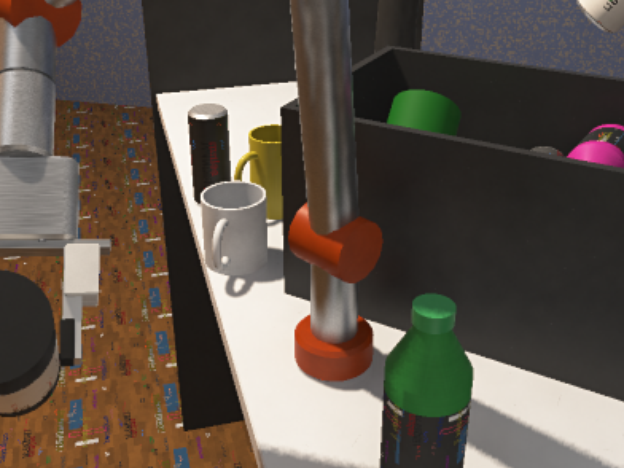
Depth of the mug at 234,228 from the viewer (centimetres)? Tell me briefly.
The mug at 234,228 has a depth from the camera of 86.9 centimetres.
Estimate depth: the bottle at 425,416. (Unit: centimetres) Tell me briefly.
In this image, the depth of the bottle at 425,416 is roughly 54.4 centimetres.
Depth check: is pixel 548,150 in front of pixel 50,226 from the camera's point of view? Yes or no?
No.
